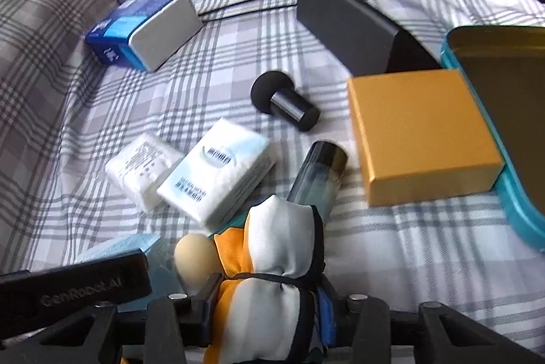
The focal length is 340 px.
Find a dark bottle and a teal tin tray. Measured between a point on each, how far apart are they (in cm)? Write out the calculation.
Dark bottle: pixel (318, 174), depth ≈ 20.8 cm
Teal tin tray: pixel (539, 224), depth ≈ 14.7 cm
Offset across the image ≈ 12.5 cm
Depth offset = 20.8 - 14.7 = 6.1 cm
Straight-line distance = √(offset across the image² + depth offset²) = √(12.5² + 6.1²) = 13.9 cm
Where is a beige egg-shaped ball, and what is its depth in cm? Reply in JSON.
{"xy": [195, 259], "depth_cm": 19.8}
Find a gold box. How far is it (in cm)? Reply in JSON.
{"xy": [421, 133], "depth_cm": 18.7}
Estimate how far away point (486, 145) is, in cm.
17.3
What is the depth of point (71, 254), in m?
0.27
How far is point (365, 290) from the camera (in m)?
0.19
